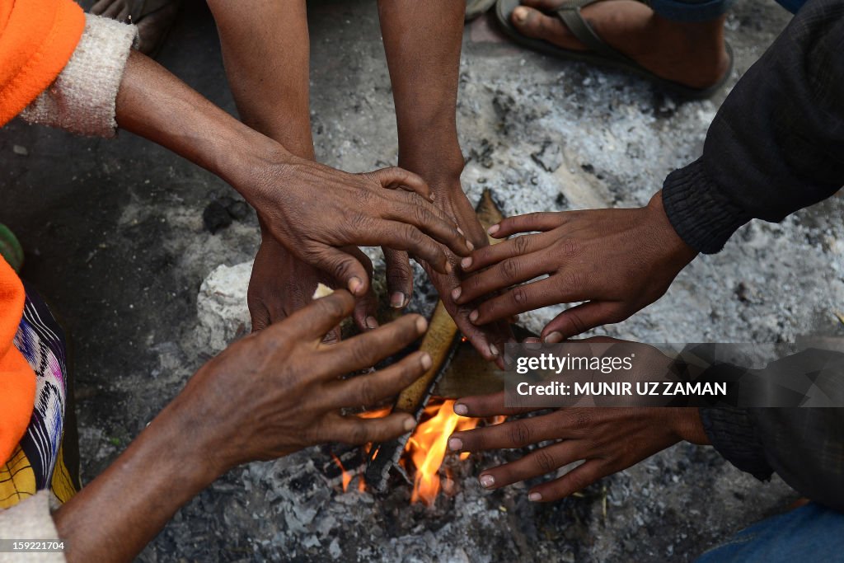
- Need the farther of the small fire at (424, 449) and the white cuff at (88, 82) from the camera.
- The small fire.
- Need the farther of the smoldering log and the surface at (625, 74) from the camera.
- The surface at (625, 74).
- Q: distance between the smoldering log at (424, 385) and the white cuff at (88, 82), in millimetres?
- Approx. 343 millimeters.
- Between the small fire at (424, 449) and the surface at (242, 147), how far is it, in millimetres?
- Approx. 282 millimeters.
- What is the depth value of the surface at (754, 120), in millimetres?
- Approx. 691 millimeters.
